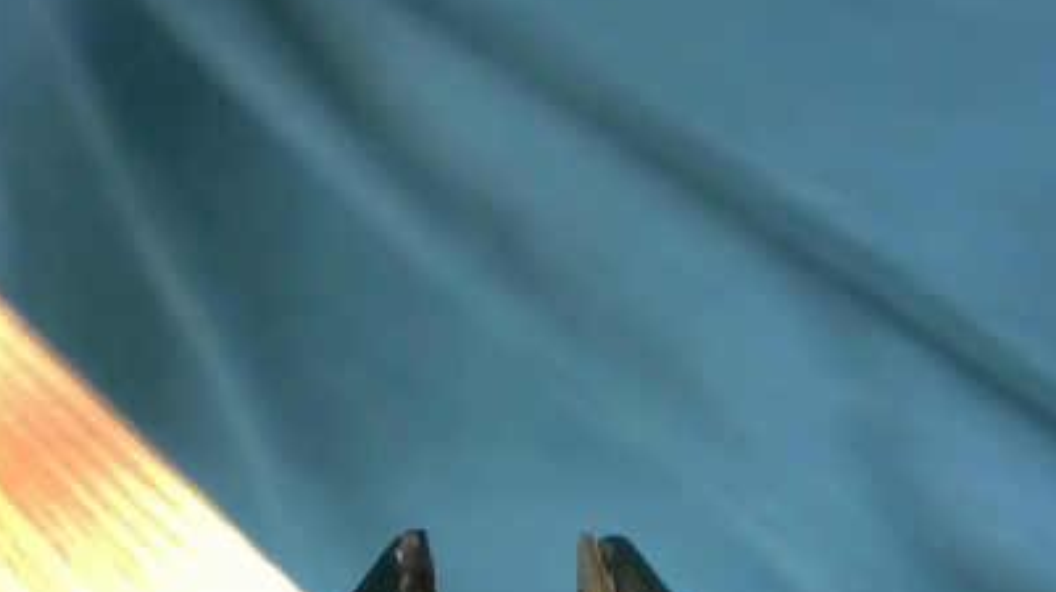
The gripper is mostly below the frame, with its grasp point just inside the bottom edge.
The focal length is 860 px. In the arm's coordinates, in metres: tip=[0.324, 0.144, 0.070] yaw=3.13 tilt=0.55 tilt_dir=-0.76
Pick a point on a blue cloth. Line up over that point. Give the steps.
Blue cloth: at (701, 172)
Where the gripper would land: (702, 411)
Error right in the image ~ -0.001 m
Error up in the image ~ 0.048 m
Image right, in the arm's axes = (cos(yaw), sin(yaw)) = (cos(3.13), sin(3.13)) = (-1.000, 0.012)
Image up, in the arm's axes = (-sin(yaw), cos(yaw)) = (-0.012, -1.000)
Move = error right * image right + error up * image up = -0.001 * (-1.000, 0.012) + 0.048 * (-0.012, -1.000) = (0.000, -0.048) m
Goal = tip + move = (0.324, 0.144) + (0.000, -0.048) = (0.324, 0.096) m
Distance to move = sqrt(0.000**2 + (-0.048)**2) = 0.048 m
Already lined up (within 0.02 m)? 0.048 >= 0.02, so no
